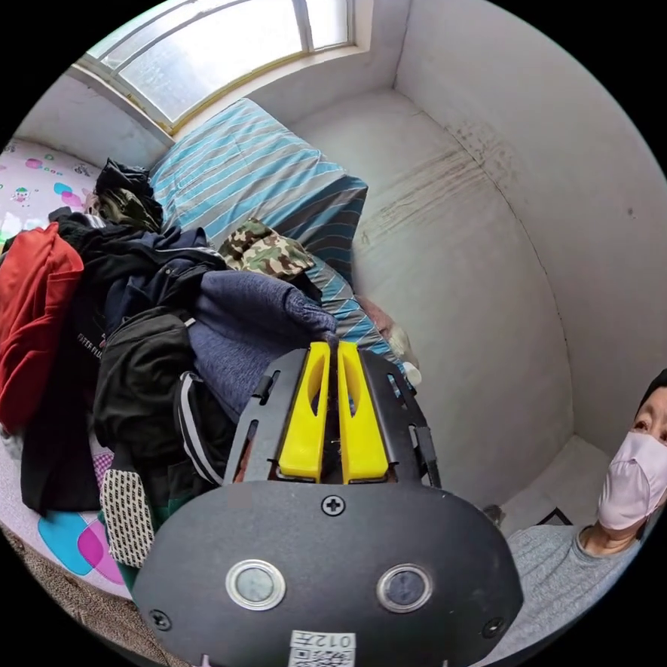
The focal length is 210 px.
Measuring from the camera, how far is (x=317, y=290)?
0.846 m

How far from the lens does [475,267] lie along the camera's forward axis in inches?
59.75

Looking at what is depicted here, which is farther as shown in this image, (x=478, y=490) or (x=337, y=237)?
(x=478, y=490)

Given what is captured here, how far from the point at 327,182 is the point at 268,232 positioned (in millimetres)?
362

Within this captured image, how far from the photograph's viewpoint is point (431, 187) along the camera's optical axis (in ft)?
4.789

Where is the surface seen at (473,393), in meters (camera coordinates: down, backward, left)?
(0.514, -1.581, -1.238)

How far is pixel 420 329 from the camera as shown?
1.567 meters

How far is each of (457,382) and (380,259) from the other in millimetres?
1186

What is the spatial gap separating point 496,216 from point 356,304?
5.866ft

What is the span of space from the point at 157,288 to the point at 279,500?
1.870 ft

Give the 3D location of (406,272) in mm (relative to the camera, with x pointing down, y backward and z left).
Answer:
(-470, -1537, -559)

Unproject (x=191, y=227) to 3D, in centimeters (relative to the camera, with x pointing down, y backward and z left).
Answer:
(-51.7, -80.7, 67.5)

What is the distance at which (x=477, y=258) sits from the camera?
4.955 feet

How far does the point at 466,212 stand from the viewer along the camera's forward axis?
1.474 meters

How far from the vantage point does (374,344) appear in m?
0.975

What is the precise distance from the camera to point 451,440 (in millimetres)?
1602

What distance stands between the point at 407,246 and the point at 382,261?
0.243 meters

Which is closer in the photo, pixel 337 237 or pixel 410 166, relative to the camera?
pixel 337 237

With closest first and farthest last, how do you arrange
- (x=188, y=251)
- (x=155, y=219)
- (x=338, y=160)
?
(x=188, y=251), (x=155, y=219), (x=338, y=160)

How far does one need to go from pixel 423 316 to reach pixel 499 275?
870 mm

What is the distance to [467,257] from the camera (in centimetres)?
151.4

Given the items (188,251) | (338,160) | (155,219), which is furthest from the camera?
(338,160)
